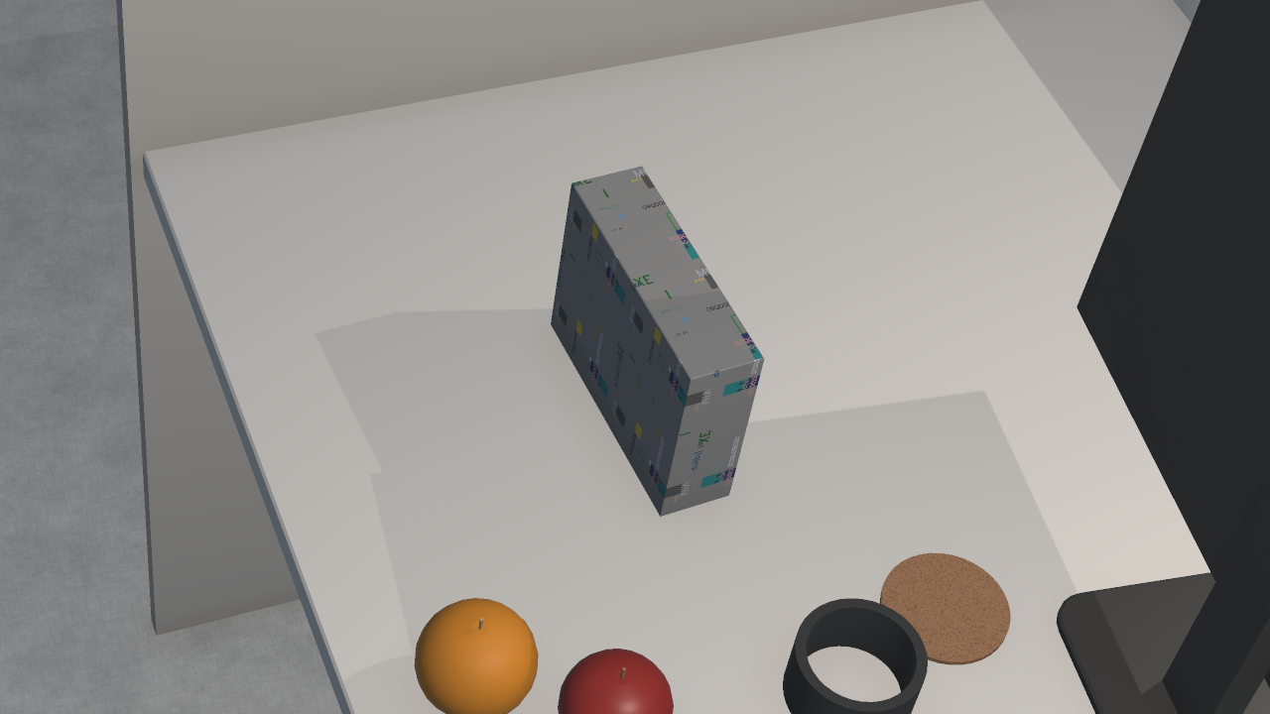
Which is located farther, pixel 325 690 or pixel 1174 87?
pixel 325 690

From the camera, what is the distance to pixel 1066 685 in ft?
5.314

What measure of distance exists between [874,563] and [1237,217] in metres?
0.367

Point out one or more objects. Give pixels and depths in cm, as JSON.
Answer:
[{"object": "box", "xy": [654, 340], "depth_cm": 159.6}, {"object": "coaster", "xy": [949, 606], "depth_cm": 164.7}]

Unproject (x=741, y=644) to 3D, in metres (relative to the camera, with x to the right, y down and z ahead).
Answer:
(0.075, 0.201, 1.608)

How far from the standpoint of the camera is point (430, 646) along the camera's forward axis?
150.1 cm

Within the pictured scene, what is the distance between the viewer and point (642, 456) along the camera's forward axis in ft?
5.489

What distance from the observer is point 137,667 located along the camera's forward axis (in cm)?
233.2

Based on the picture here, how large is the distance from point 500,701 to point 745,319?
0.438m

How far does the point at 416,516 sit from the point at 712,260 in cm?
35.5

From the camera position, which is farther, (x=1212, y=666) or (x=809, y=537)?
(x=809, y=537)

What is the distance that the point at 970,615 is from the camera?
1644mm

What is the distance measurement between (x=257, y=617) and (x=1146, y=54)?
1.059 meters

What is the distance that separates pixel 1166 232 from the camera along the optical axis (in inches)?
62.77

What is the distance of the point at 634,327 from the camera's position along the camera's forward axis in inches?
63.93

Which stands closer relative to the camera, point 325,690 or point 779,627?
point 779,627

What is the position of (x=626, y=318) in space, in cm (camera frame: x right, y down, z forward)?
(-0.6, -2.7, 163.3)

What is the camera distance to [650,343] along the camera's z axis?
5.264ft
